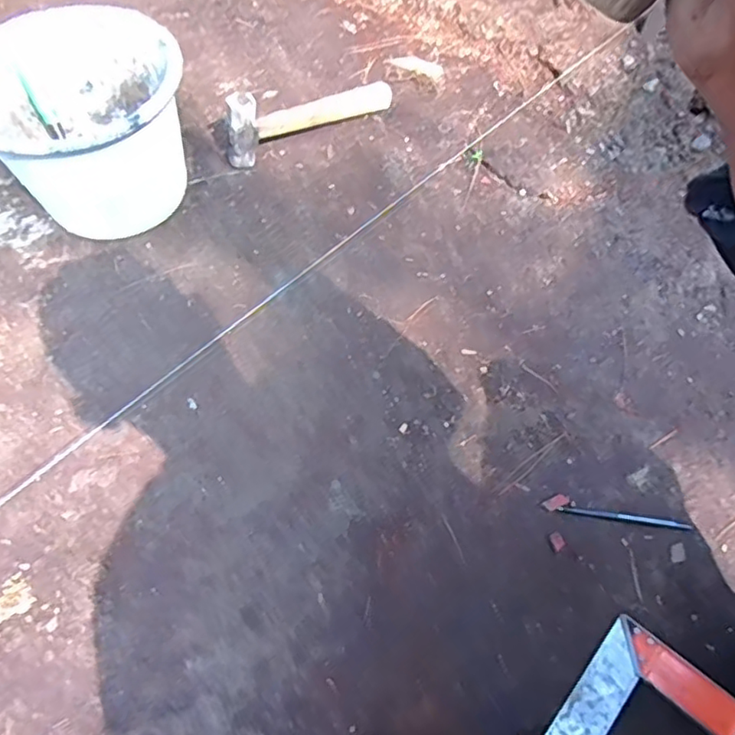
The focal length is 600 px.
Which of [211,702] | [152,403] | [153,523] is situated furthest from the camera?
[152,403]

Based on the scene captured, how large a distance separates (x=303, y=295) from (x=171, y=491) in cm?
29.0

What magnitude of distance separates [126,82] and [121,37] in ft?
0.17

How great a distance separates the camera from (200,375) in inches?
27.79

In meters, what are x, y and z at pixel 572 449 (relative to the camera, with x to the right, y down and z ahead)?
(0.231, 0.093, 0.673)

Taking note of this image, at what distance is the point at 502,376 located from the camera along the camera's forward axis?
717 mm

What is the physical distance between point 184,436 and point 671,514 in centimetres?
53.5

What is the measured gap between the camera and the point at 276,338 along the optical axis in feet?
2.42

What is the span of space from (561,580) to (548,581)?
0.52 inches

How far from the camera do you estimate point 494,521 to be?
63.0cm

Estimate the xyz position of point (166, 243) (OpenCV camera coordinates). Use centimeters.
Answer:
(-27.1, -16.7, 80.4)

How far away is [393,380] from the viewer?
0.71 m

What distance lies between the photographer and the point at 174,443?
66.3 centimetres

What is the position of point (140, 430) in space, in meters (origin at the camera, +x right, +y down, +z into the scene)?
(-0.255, 0.071, 0.671)

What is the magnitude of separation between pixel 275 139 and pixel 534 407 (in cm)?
56.2

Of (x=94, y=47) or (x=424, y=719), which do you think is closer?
(x=424, y=719)

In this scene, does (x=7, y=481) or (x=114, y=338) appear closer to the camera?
(x=7, y=481)

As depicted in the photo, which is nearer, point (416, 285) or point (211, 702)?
point (211, 702)

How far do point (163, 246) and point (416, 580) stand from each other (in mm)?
537

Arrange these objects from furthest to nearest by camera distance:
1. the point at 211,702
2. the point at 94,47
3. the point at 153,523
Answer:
the point at 94,47, the point at 153,523, the point at 211,702

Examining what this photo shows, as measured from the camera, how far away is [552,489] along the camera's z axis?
0.65 meters

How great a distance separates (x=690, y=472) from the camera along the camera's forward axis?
0.66m

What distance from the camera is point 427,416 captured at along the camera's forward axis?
2.245ft
